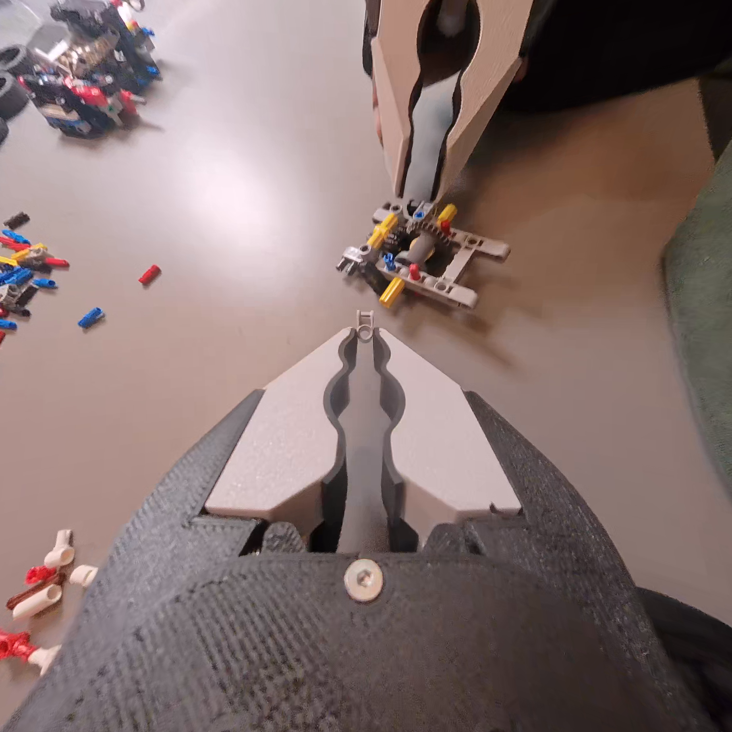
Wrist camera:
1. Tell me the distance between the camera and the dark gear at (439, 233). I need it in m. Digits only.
0.174
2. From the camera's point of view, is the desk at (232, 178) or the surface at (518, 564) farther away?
desk at (232, 178)
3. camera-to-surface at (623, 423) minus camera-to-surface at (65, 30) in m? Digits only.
-0.176
